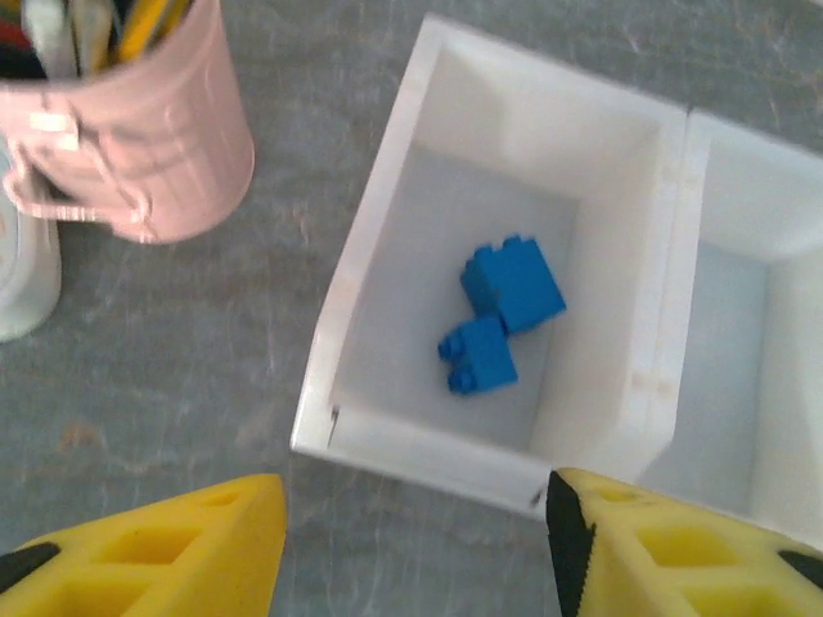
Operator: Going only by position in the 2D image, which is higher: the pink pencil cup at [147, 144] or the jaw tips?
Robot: the pink pencil cup at [147, 144]
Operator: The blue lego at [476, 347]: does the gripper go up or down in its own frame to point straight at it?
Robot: down
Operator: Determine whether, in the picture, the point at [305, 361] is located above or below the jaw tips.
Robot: above
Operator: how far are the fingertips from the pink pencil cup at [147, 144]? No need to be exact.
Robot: 16 centimeters
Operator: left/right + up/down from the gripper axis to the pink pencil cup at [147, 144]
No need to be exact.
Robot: left by 9 centimeters, then up by 5 centimeters
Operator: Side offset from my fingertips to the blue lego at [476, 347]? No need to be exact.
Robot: right by 3 centimeters
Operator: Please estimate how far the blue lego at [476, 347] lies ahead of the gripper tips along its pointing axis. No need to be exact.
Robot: 13 centimeters
